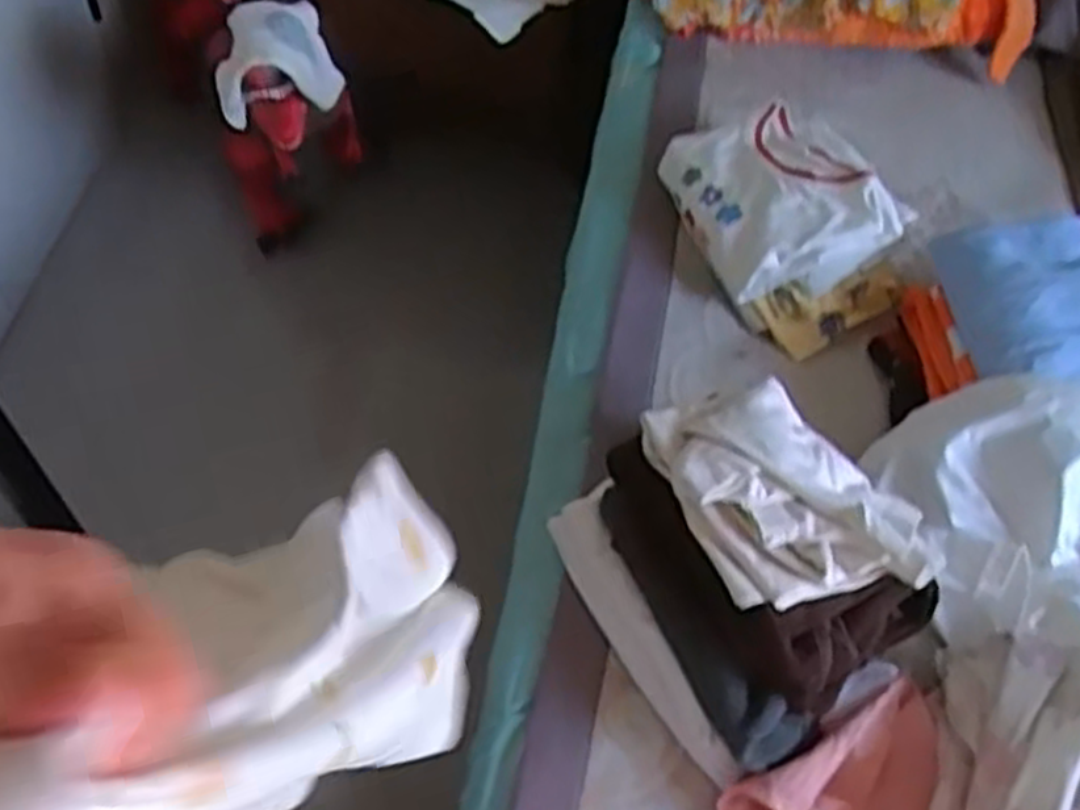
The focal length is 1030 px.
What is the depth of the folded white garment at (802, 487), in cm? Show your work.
Opposite edges: (641, 418), (942, 565)
True span ≈ 24.3 cm
Span in the image = √((942 - 641)² + (565 - 418)²) = 335 px
Depth = focal length · true span / span in the image = 1030 · 24.3 / 335 = 74.7 cm
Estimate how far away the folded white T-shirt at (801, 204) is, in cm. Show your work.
Opposite edges: (719, 125), (824, 294)
True span ≈ 19.4 cm
Span in the image = √((824 - 719)² + (294 - 125)²) = 199 px
Depth = focal length · true span / span in the image = 1030 · 19.4 / 199 = 100.4 cm
